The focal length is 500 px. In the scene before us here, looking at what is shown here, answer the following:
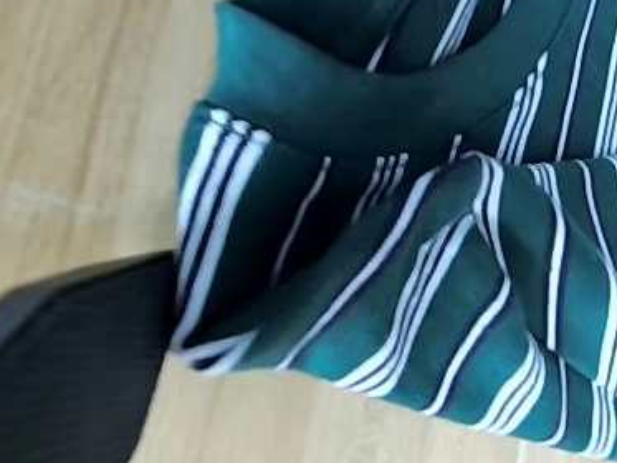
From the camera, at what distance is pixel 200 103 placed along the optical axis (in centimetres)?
11.9

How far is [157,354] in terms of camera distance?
0.086 m

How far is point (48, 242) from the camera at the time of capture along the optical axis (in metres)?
0.117

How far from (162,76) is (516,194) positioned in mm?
96

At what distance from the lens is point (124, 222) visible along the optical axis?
0.399 ft

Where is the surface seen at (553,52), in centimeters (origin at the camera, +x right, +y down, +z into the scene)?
(8.3, -6.1, 16.2)

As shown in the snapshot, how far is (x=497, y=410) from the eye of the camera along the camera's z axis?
0.422 feet

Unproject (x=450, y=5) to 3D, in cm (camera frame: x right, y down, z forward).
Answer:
(4.2, -6.8, 14.6)

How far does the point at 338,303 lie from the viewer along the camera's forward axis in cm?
11.4

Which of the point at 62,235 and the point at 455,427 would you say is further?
the point at 455,427

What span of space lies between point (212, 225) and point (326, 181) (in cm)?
3.2

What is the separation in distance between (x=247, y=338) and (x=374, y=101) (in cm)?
6.9

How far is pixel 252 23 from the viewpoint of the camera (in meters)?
0.120

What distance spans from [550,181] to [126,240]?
126 millimetres

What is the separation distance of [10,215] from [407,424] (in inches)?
4.63

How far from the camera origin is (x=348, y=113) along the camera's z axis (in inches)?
5.09

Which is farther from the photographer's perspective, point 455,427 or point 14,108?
point 455,427

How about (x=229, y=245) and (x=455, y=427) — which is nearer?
(x=229, y=245)

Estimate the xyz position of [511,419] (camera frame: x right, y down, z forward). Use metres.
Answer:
(0.055, 0.051, 0.132)

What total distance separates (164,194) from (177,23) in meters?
0.042

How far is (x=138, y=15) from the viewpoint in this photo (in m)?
0.124
